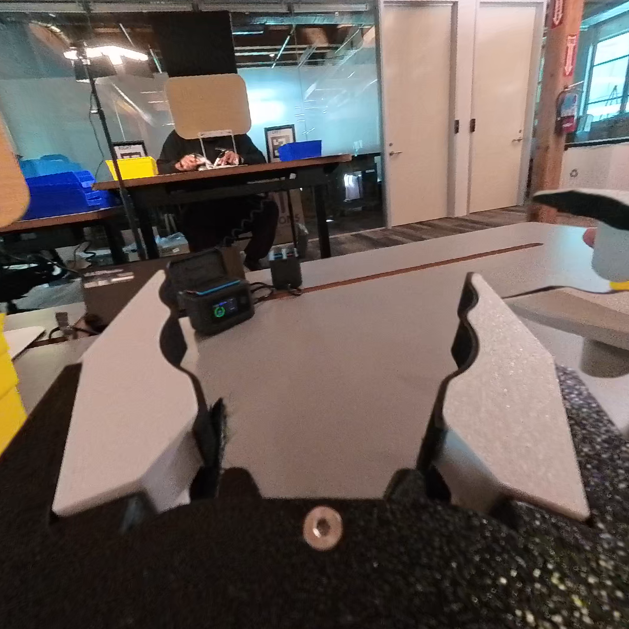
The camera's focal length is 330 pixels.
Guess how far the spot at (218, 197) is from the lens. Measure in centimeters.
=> 157.3 centimeters
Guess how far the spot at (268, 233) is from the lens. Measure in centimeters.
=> 224.6 centimeters
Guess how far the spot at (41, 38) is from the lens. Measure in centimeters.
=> 289.3 centimeters
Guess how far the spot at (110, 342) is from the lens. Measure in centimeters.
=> 9.1 centimeters
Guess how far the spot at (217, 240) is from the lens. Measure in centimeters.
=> 178.0 centimeters
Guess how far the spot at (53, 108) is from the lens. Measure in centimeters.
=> 300.2 centimeters
